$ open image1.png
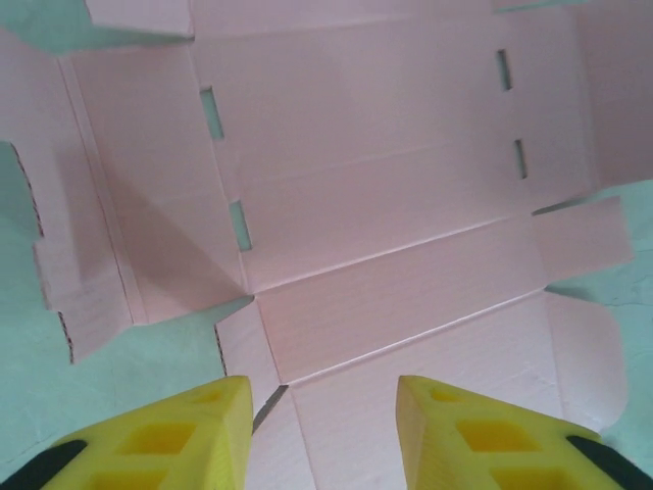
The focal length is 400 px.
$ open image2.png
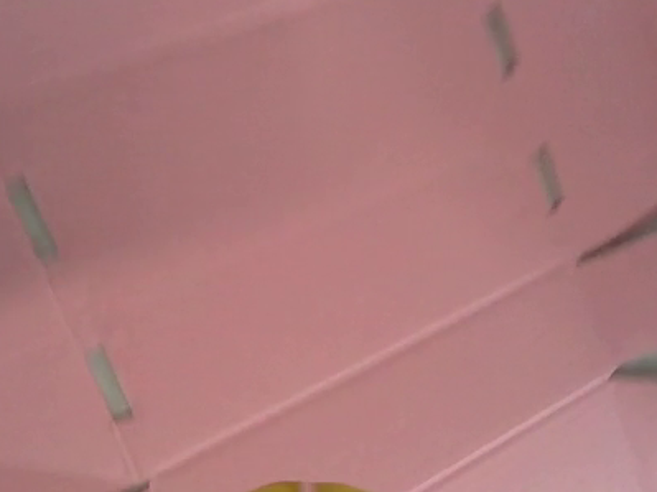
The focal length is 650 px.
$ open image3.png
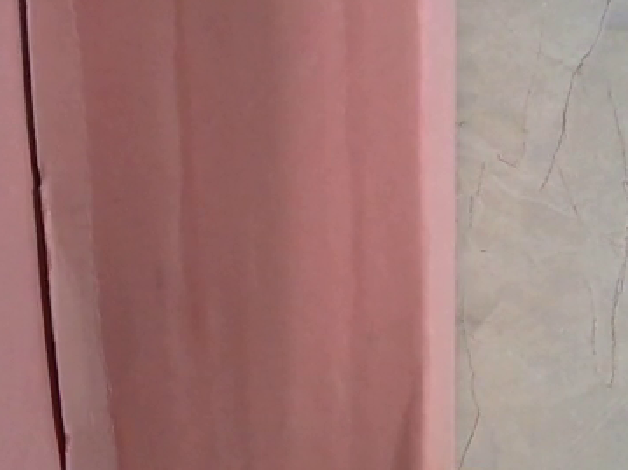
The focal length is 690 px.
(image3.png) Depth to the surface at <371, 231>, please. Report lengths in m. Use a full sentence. From the lens, the surface at <371, 231> is about 0.063 m away.
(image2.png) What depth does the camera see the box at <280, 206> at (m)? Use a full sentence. Measured from the camera, the box at <280, 206> is 0.180 m away.
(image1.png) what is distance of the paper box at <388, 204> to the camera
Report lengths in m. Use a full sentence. Seen from the camera, the paper box at <388, 204> lies at a depth of 0.181 m.
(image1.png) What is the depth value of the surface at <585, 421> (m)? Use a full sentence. The range from the camera to the surface at <585, 421> is 0.222 m.
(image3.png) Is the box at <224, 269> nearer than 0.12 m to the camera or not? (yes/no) yes
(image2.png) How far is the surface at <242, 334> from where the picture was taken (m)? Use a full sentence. Looking through the camera, the surface at <242, 334> is about 0.176 m away.
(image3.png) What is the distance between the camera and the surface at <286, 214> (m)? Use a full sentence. The surface at <286, 214> has a depth from the camera of 0.062 m.
